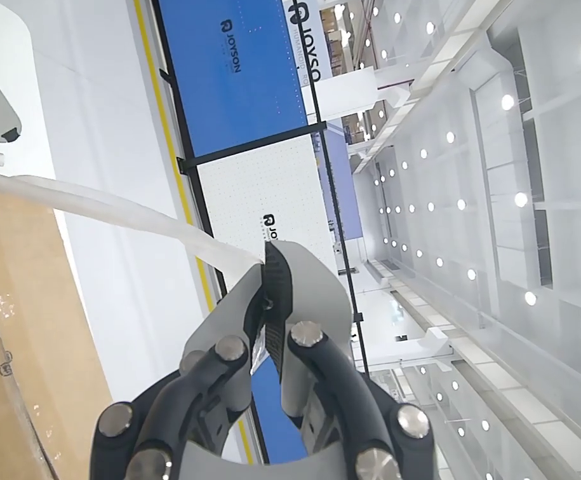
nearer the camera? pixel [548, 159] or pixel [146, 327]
Pixel [146, 327].
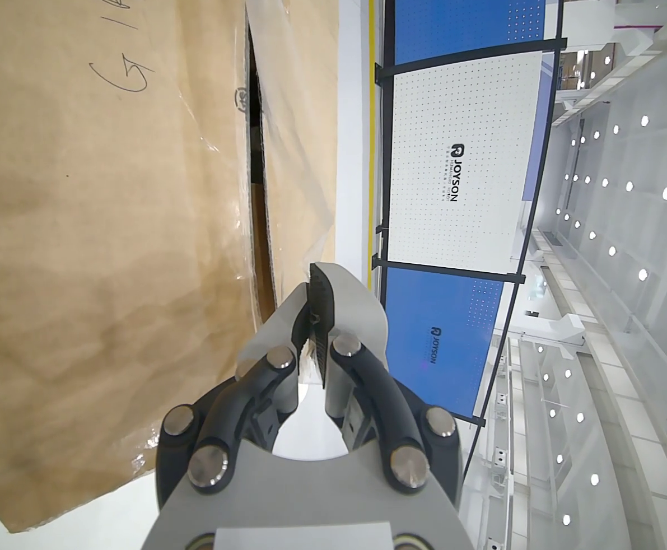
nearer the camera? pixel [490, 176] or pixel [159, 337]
Pixel [159, 337].
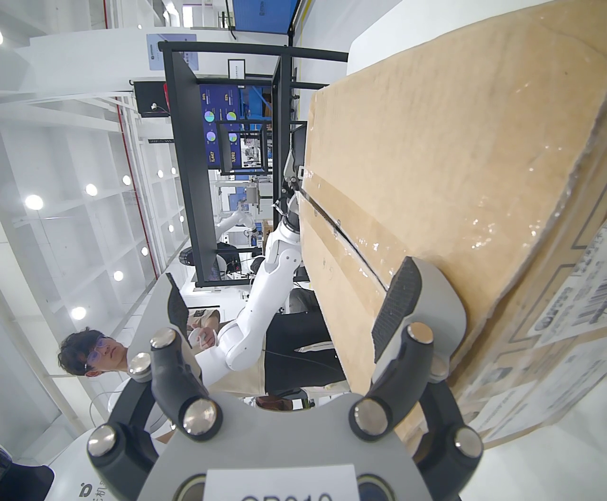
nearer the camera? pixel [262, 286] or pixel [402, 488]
Pixel [402, 488].
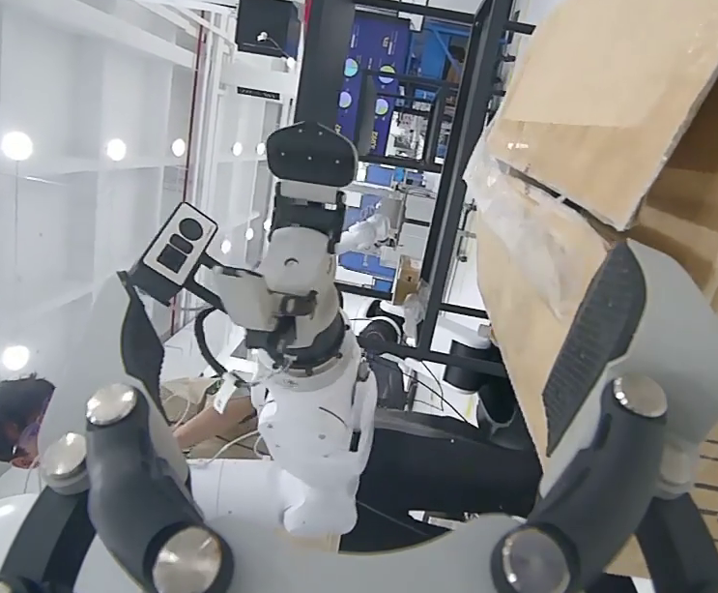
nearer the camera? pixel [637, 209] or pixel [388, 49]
Pixel [637, 209].
